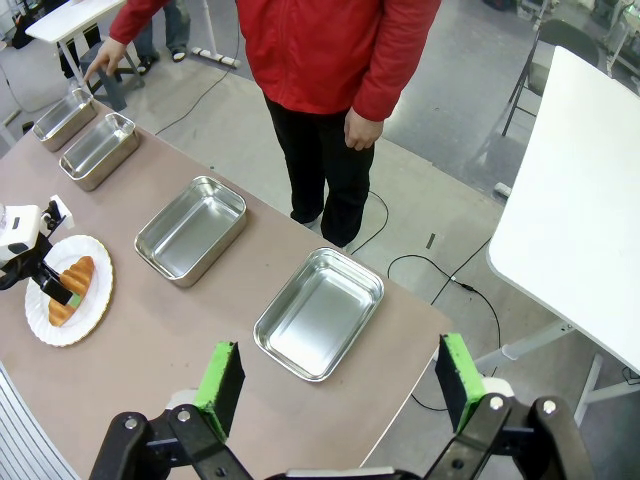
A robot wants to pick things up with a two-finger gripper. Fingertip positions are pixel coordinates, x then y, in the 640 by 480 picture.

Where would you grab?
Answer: [[302, 255], [309, 294]]

